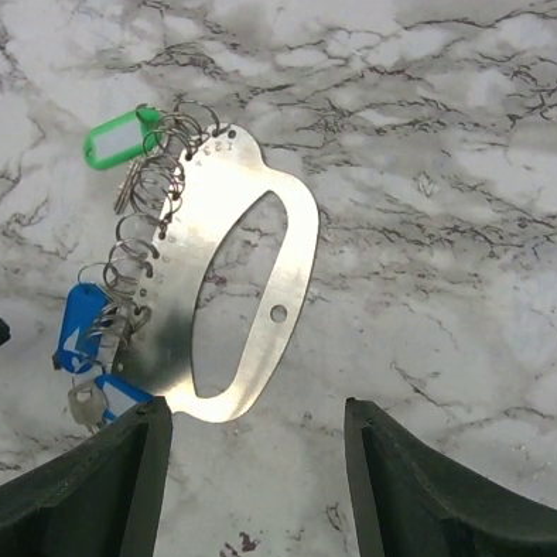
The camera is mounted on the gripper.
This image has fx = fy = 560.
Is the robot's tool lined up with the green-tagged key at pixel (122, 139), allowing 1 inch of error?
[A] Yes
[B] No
[B] No
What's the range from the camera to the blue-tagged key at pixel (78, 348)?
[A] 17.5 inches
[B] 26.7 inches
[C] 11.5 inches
[C] 11.5 inches
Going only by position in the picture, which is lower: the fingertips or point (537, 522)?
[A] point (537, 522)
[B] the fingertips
[A] point (537, 522)
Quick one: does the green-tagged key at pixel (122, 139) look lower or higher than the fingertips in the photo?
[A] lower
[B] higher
[B] higher
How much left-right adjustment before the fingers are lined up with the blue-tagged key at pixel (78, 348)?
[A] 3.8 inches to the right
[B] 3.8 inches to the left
[B] 3.8 inches to the left
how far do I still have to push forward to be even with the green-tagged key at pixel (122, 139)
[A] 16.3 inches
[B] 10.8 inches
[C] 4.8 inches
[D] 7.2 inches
[D] 7.2 inches
